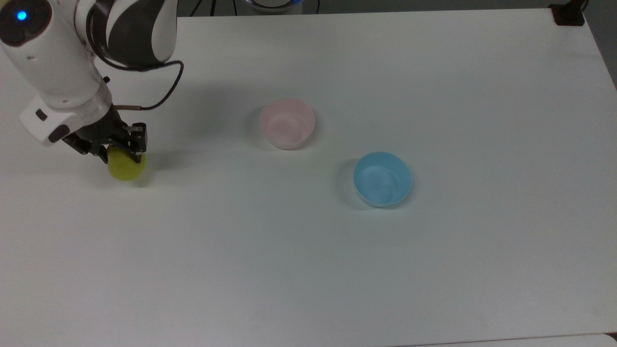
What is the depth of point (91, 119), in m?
0.644
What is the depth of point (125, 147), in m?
0.762
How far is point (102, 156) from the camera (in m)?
0.802
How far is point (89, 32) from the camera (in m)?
0.574
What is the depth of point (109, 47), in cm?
58.0
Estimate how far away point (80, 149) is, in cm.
76.7
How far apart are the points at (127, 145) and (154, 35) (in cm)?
26.4
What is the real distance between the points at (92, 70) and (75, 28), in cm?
6.0
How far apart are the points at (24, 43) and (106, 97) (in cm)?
15.3
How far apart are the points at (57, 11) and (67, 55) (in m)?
0.053
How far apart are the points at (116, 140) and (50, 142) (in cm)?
12.6
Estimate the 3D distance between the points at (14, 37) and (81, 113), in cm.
14.1
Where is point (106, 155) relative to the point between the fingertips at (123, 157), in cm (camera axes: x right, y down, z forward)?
-2.6, -0.3, -1.1
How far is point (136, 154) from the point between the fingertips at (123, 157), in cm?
4.1
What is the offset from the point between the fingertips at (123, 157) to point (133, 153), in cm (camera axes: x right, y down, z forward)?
3.4, -0.6, -3.4
